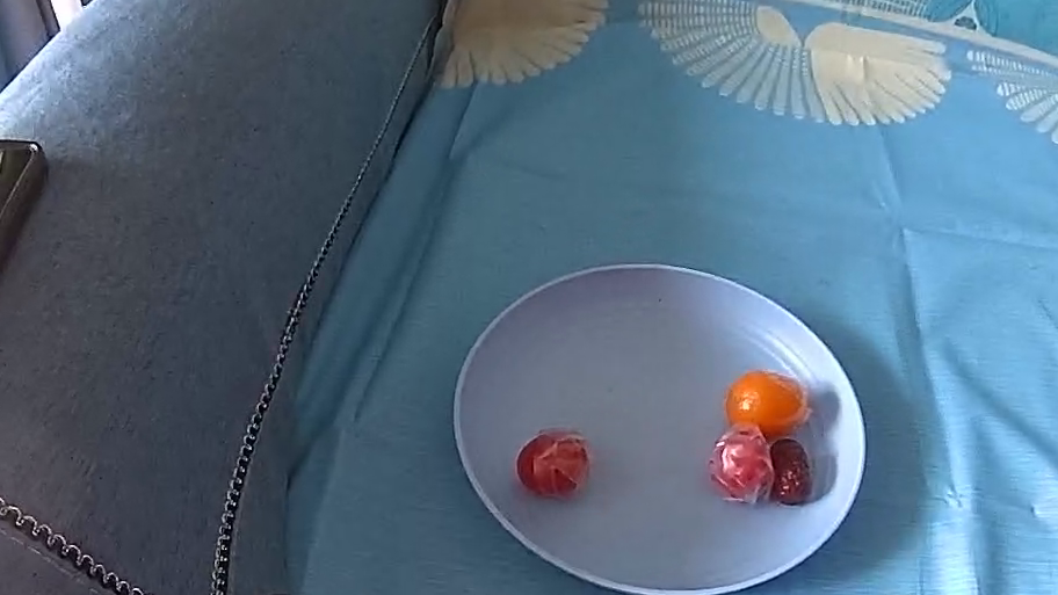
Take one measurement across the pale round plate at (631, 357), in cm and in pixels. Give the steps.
Physical size ≈ 19.5 cm
Edges: (455, 430), (863, 430)
Size in pixels = 863 − 455 = 408 px
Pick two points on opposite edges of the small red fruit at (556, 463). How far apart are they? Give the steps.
Physical size ≈ 3.2 cm
Edges: (516, 463), (588, 463)
Size in pixels = 588 − 516 = 72 px
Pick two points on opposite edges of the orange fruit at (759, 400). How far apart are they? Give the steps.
Physical size ≈ 4.0 cm
Edges: (729, 390), (807, 416)
Size in pixels = √((807 − 729)² + (416 − 390)²) = 82 px
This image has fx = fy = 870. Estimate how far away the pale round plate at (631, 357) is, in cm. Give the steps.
Distance from the camera = focal length × physical size ÷ size in pixels = 870 × 19.5 ÷ 408 = 41.6 cm
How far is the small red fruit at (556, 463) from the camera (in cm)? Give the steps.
Distance from the camera = focal length × physical size ÷ size in pixels = 870 × 3.2 ÷ 72 = 38.7 cm
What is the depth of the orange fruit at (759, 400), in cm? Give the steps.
Distance from the camera = focal length × physical size ÷ size in pixels = 870 × 4.0 ÷ 82 = 42.4 cm
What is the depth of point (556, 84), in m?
0.612
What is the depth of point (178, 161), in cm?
33.0
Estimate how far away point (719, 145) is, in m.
0.577
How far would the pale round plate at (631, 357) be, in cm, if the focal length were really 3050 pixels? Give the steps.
Distance from the camera = focal length × physical size ÷ size in pixels = 3050 × 19.5 ÷ 408 = 145.8 cm
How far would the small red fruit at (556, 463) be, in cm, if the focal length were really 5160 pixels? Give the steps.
Distance from the camera = focal length × physical size ÷ size in pixels = 5160 × 3.2 ÷ 72 = 229.3 cm
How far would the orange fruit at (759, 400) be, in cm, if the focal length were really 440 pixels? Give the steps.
Distance from the camera = focal length × physical size ÷ size in pixels = 440 × 4.0 ÷ 82 = 21.5 cm
